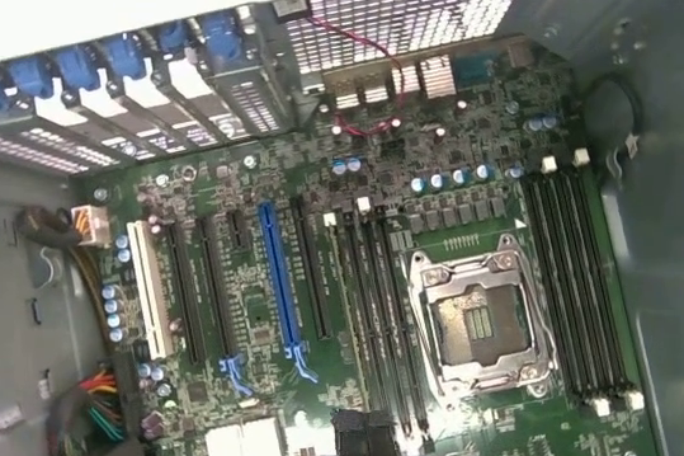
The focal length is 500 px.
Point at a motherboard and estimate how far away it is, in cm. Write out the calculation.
Position in the image: (413, 271)
Opposite edges: (119, 382), (617, 275)
Apparent span = √((617 − 119)² + (382 − 275)²) = 509 px
Real span ≈ 31.5 cm
Distance = focal length × real span ÷ apparent span = 500 × 31.5 ÷ 509 = 30.9 cm
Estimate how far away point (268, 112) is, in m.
0.275
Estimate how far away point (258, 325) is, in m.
0.317
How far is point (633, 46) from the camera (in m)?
0.247
